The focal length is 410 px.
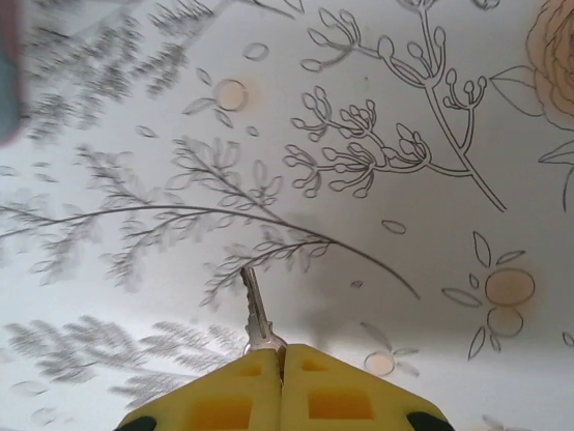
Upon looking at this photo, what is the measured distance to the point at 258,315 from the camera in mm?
123

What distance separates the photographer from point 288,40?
110mm

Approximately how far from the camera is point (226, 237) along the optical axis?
0.12 meters

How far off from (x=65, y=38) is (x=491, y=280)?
14.2 cm

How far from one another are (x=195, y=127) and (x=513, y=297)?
102 millimetres

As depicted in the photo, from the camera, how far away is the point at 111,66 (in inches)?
4.61

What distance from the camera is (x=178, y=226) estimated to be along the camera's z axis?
0.12m

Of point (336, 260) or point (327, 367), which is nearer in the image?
point (327, 367)

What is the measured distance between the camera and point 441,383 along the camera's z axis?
0.392 ft

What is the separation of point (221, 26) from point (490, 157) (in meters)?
0.08

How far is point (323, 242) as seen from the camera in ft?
0.39

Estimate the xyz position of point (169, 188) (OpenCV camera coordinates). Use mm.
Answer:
(-35, -8, 121)

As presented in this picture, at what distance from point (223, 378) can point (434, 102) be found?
0.09 metres

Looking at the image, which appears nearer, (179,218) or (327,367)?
(327,367)

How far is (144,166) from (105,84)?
27mm

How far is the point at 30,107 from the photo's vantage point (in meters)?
0.12

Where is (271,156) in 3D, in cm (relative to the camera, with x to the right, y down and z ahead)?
(-0.4, -1.7, 11.5)

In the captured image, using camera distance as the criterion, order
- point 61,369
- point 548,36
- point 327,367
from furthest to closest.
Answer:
point 61,369 → point 548,36 → point 327,367

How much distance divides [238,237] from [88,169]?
0.169ft

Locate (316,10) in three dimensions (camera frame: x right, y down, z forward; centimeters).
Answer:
(0.8, -5.5, 10.8)

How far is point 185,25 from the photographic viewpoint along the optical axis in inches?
4.43

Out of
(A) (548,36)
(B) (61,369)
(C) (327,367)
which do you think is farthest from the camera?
(B) (61,369)

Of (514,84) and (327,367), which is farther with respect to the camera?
(514,84)
